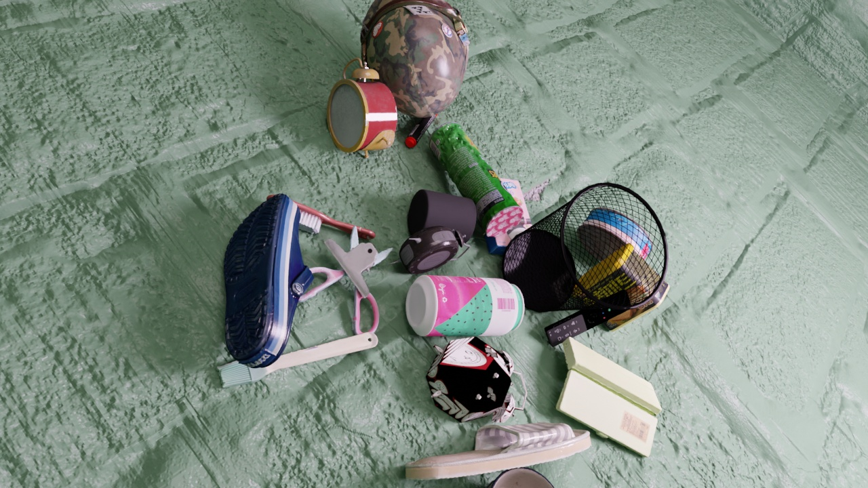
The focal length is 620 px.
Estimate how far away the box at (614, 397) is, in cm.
98.8
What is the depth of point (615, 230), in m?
1.111
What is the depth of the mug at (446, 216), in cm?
102.7
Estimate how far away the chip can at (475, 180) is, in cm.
107.6
